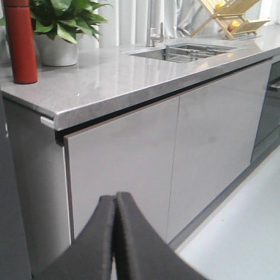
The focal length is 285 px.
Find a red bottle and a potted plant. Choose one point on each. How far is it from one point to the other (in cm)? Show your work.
Red bottle: pixel (21, 40), depth ≈ 80.0 cm
Potted plant: pixel (58, 23), depth ≈ 96.5 cm
Gap across the image ≈ 13.3 cm
Depth gap = 96.5 - 80.0 = 16.5 cm
Distance = sqrt(gap across the image^2 + depth gap^2) = sqrt(13.3^2 + 16.5^2) = 21.2 cm
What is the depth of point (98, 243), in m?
0.077
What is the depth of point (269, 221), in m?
1.706
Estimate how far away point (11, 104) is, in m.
0.790
